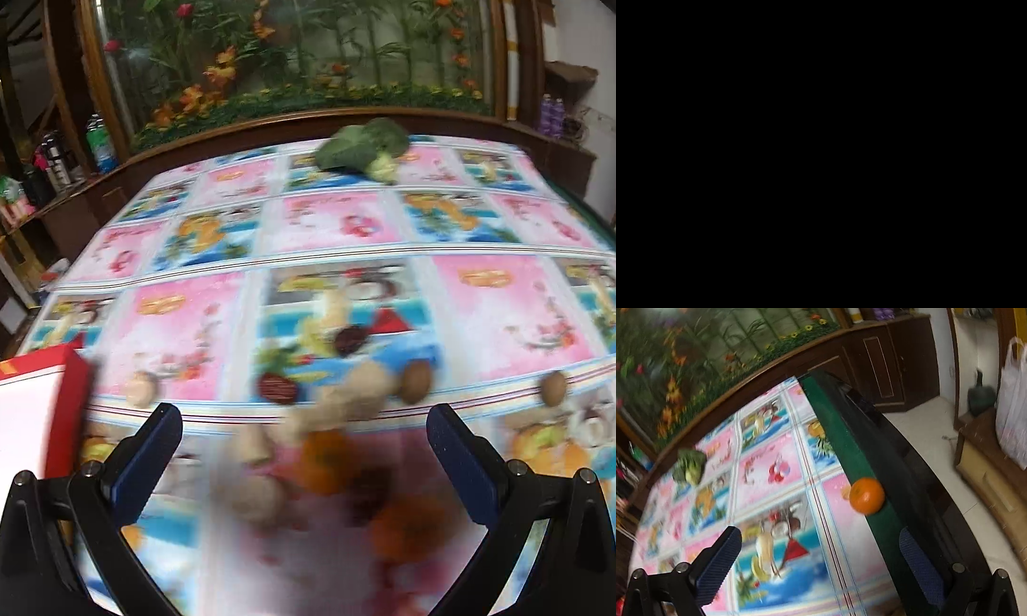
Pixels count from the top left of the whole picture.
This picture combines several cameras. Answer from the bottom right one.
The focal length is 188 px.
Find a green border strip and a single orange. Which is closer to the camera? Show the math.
Green border strip: at (837, 421), depth ≈ 29.7 cm
Single orange: at (866, 495), depth ≈ 16.4 cm
Comparison: 16.4 < 29.7
Closer to the camera: single orange
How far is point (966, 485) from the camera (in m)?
0.76
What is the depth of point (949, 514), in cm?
14.1
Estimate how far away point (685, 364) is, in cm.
82.5
